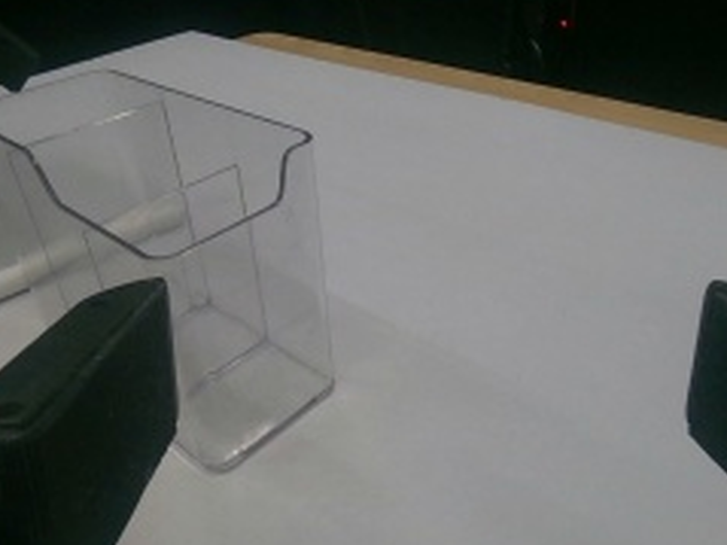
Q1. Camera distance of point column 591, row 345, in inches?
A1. 10.5 inches.

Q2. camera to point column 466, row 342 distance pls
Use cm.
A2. 27.1 centimeters.

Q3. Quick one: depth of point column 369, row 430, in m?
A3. 0.233 meters.

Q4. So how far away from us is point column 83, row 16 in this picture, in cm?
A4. 84.7 centimeters.

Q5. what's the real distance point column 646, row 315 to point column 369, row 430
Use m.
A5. 0.133 meters.

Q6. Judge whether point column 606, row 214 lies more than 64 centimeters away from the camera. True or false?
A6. False.

